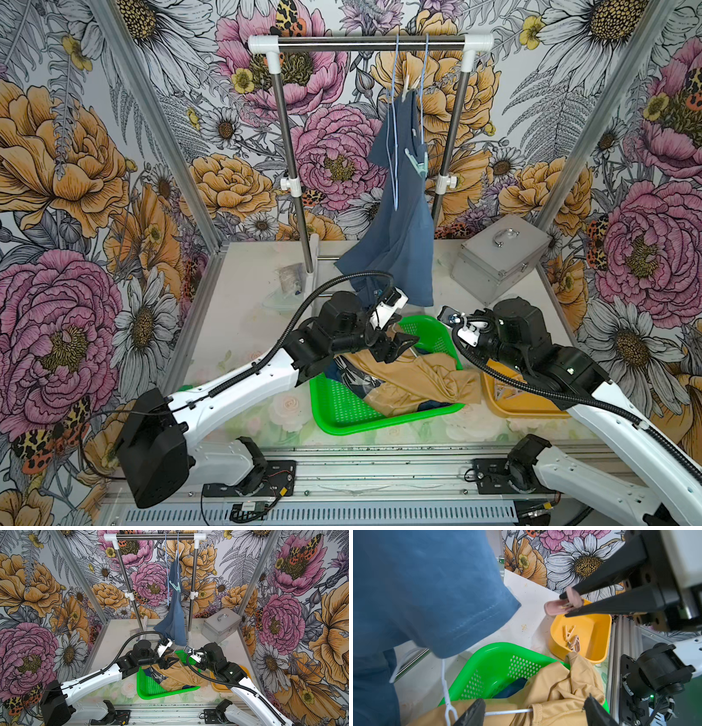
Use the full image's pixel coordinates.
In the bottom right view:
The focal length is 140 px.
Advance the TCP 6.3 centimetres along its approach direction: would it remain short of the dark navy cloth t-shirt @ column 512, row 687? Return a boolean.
True
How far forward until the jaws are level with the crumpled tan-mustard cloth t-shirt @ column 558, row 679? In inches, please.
It's 4.9 inches.
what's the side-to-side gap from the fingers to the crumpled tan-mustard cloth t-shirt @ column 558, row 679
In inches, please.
Approximately 1.5 inches to the right.
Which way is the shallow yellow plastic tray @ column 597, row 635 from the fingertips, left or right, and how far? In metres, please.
Maybe 0.207 metres to the right.
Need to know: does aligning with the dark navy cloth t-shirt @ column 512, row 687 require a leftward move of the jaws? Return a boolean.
True
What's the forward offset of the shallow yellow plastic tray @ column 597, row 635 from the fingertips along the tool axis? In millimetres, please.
The shallow yellow plastic tray @ column 597, row 635: 358 millimetres.
